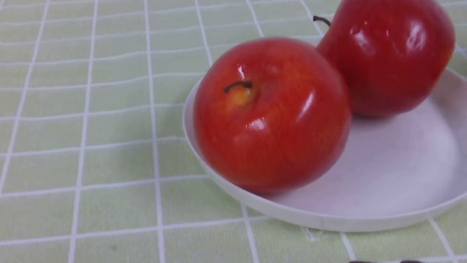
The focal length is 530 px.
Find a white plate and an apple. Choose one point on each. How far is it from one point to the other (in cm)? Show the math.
White plate: at (399, 174), depth ≈ 31.6 cm
Apple: at (273, 115), depth ≈ 26.3 cm
Offset across the image ≈ 8.7 cm
Depth offset = 31.6 − 26.3 = 5.3 cm
Distance = √(offset across the image² + depth offset²) = √(8.7² + 5.3²) = 10.2 cm
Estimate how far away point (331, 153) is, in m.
0.273
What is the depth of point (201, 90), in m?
0.291
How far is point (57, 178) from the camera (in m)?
0.341
